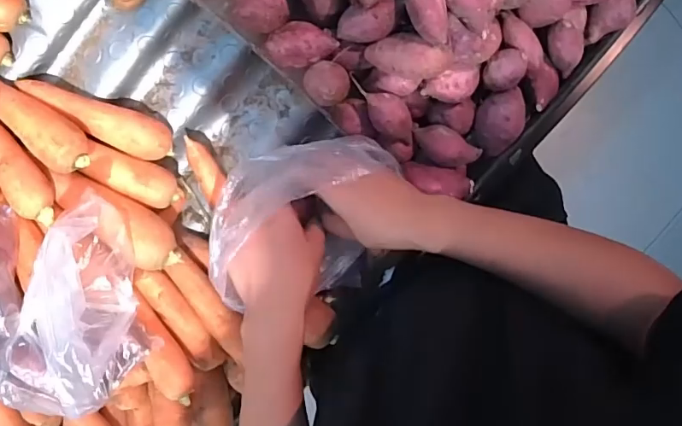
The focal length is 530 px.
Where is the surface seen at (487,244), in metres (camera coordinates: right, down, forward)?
(0.122, 0.021, 0.426)

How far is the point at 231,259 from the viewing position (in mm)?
479

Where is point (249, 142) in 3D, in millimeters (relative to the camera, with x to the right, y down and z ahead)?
(-99, -79, 581)

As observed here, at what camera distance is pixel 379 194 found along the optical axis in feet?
1.557

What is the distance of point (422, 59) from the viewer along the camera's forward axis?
47.2 centimetres

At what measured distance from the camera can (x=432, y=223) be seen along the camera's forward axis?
448 mm

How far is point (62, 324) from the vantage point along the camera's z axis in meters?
0.350

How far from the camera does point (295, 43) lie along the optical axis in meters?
0.491

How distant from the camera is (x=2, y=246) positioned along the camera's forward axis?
1.379 ft

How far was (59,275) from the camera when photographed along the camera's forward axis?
365 mm

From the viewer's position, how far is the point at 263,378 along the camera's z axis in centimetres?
45.2
